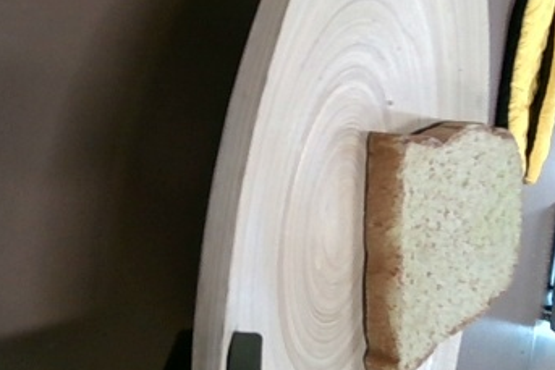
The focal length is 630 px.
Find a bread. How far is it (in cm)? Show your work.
Position in the image: (444, 246)
Edge pixels: (441, 342), (445, 121)
Size in the image = sqrt((445 - 441)**2 + (342 - 121)**2) = 221 px
Physical size ~ 11.3 cm
Distance from the camera = focal length * physical size / size in the image = 630 * 11.3 / 221 = 32.2 cm
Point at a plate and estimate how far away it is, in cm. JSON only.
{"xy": [379, 84], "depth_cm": 27.5}
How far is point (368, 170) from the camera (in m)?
0.281
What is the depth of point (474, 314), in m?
0.345
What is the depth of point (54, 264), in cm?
16.2
